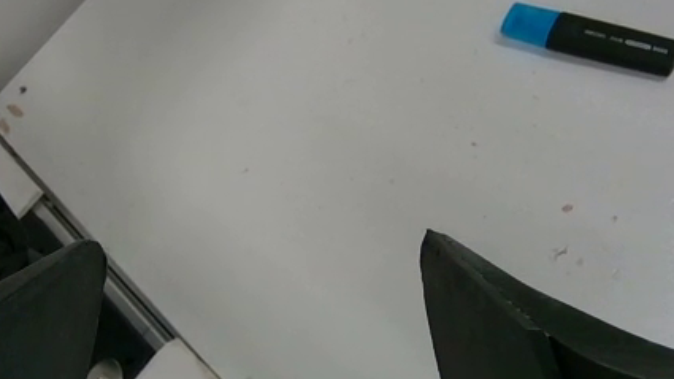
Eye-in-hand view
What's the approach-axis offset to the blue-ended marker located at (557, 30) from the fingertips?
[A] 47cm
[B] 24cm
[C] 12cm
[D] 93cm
[B]

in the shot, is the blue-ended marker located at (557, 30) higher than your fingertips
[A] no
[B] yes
[B]

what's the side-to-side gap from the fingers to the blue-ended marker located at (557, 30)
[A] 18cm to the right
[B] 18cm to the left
[A]

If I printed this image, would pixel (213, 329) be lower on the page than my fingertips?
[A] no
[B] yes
[B]

